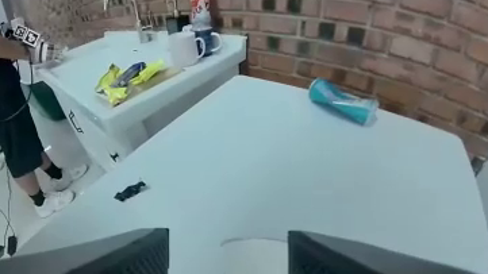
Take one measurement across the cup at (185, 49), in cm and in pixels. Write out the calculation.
Physical size ≈ 10.8 cm
Opposite edges: (169, 49), (204, 49)
Size in pixels = 204 - 169 = 35 px
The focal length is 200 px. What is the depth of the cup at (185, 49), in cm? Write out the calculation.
Distance from the camera = focal length * physical size / size in pixels = 200 * 10.8 / 35 = 61.7 cm
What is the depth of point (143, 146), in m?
0.364
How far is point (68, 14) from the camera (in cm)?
139.6
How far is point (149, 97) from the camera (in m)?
0.422
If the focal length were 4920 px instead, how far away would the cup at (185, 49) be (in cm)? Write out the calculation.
Distance from the camera = focal length * physical size / size in pixels = 4920 * 10.8 / 35 = 1518.2 cm
